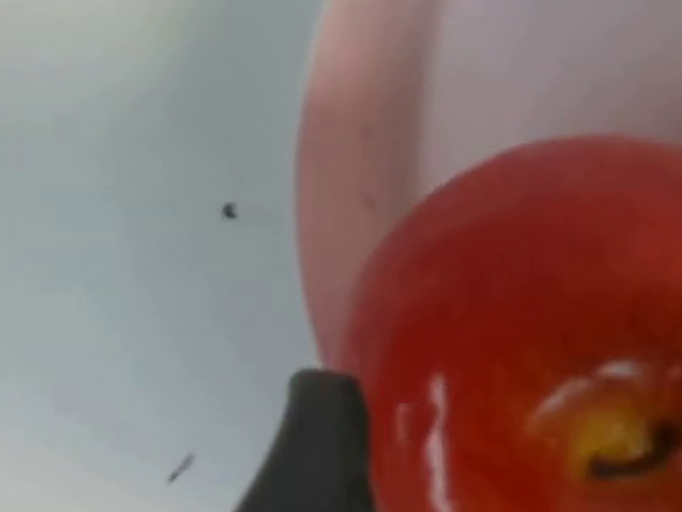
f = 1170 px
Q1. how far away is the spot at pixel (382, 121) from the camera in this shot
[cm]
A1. 21.0 centimetres

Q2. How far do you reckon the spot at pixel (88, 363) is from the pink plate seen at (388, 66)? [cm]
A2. 8.1 centimetres

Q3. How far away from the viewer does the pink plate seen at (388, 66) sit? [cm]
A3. 20.9 centimetres

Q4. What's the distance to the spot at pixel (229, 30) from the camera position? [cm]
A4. 22.1 centimetres

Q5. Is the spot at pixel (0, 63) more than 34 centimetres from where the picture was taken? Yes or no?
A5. No

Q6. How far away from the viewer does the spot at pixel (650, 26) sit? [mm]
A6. 210 millimetres

